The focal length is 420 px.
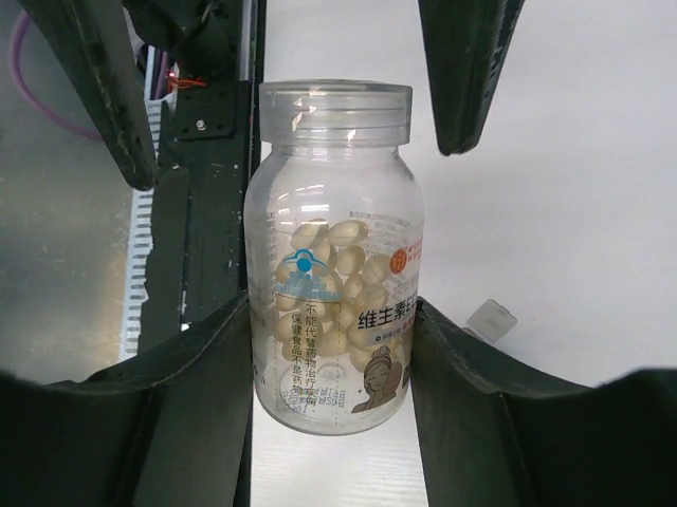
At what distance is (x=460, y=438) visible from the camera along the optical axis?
78 millimetres

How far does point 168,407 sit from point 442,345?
5.9 cm

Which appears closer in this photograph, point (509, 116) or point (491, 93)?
point (491, 93)

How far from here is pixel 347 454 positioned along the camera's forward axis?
0.37 meters

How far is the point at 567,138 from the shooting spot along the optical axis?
0.39 m

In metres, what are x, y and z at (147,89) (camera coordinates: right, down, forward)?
(-0.226, -0.193, 0.483)

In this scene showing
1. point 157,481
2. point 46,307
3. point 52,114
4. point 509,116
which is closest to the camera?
point 157,481

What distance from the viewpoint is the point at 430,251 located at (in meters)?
0.39

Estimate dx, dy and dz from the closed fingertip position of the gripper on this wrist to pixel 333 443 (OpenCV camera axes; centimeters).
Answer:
(-0.3, 15.3, 22.1)

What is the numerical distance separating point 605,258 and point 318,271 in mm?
355

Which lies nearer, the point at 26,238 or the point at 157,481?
the point at 157,481

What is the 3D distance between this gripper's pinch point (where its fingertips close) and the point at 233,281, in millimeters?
287

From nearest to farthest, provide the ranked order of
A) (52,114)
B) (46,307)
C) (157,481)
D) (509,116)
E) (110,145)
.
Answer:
(157,481)
(110,145)
(509,116)
(46,307)
(52,114)

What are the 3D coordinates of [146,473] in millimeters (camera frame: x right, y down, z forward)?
(-32, 37, 68)

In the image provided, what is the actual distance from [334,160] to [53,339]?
467 millimetres

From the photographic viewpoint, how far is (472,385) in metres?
0.07

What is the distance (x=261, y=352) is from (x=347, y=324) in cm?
2.9

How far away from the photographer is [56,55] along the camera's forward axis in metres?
0.09

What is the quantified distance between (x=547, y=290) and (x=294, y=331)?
0.32m

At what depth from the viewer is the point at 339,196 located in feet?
0.32

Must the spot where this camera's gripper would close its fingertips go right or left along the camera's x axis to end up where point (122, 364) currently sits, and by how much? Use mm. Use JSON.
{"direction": "left", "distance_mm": 40}

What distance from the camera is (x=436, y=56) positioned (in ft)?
0.41

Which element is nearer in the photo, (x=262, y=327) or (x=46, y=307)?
(x=262, y=327)

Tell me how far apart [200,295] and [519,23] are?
42.7 cm

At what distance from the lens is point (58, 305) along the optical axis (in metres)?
0.44

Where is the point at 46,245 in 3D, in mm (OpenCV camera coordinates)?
(-329, -8, 458)

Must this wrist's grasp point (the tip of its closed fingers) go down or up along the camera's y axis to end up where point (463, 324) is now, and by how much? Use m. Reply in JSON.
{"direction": "down", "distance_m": 0.047}
